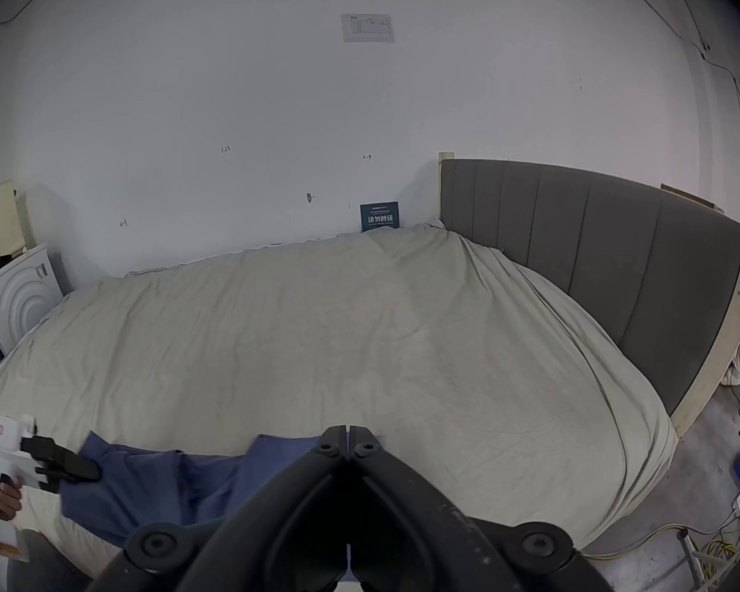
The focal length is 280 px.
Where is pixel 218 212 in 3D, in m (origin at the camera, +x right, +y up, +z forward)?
(-0.671, 0.382, 1.077)

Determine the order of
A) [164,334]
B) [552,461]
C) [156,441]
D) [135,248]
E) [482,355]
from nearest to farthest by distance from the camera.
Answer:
1. [552,461]
2. [156,441]
3. [482,355]
4. [164,334]
5. [135,248]

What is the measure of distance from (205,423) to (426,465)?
31.0 cm

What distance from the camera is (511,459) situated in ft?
0.869

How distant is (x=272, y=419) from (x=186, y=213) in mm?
1140

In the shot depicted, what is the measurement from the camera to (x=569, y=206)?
45.2 cm

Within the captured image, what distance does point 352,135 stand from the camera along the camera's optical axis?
1.053 m

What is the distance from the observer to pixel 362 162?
43.80 inches

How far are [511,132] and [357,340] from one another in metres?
1.347

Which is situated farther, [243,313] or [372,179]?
[372,179]

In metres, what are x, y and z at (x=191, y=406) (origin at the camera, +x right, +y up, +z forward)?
(-0.280, -0.173, 0.351)

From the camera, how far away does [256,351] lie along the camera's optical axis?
18.45 inches

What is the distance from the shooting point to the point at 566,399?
323 mm

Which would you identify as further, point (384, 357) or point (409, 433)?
point (384, 357)

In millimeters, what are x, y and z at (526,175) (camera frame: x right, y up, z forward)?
(385, 295, 568)

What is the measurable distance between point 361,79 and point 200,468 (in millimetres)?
1344

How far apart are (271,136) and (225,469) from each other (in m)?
1.174

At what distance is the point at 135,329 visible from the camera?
0.539 meters

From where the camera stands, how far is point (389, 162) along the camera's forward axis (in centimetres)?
113.1

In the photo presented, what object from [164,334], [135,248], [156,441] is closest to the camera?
[156,441]

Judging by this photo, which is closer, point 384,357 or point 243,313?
point 384,357

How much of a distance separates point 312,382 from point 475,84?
142.7cm

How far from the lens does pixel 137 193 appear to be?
3.071 feet
